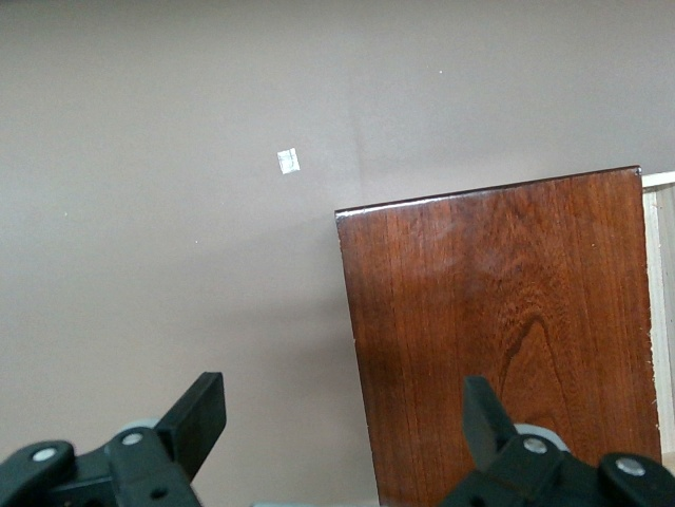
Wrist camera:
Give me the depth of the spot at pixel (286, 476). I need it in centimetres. about 58.7 cm
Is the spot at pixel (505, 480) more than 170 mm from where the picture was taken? nope
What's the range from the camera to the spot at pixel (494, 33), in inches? about 20.4 in
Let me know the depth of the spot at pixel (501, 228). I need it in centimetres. about 34.1 cm
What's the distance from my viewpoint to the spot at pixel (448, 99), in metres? about 0.529 m
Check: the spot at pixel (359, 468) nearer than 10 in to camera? nope
